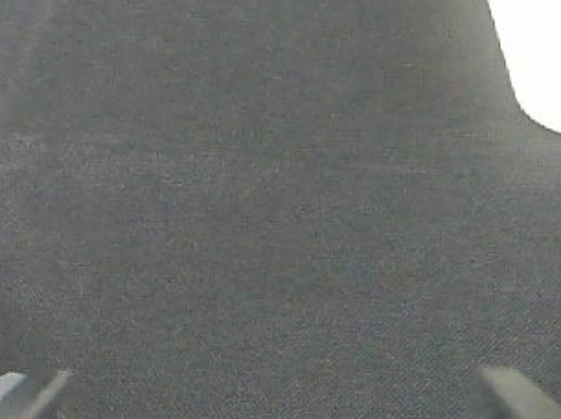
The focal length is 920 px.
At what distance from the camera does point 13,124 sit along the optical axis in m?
0.47

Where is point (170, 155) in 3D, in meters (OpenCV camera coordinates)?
(-0.054, -0.027, 0.449)

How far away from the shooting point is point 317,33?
19.59 inches

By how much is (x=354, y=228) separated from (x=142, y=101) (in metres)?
0.13

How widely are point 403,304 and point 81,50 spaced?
0.23 metres

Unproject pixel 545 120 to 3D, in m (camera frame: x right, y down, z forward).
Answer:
(0.130, -0.044, 0.454)

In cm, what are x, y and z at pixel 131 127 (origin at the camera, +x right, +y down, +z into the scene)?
(-7.5, -4.1, 46.1)

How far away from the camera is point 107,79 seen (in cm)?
48.3

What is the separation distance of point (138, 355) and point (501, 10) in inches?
10.83

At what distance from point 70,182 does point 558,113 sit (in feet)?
0.79

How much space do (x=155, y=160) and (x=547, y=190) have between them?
0.18 m

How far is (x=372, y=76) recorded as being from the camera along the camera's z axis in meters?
0.48

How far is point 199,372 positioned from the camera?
37.7cm

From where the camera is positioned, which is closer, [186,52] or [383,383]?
[383,383]

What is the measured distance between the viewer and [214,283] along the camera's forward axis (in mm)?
403

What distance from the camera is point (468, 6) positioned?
19.92 inches

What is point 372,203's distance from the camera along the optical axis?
426mm

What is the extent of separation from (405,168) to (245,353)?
0.12m

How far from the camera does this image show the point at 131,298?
0.40 meters

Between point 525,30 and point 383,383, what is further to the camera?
point 525,30
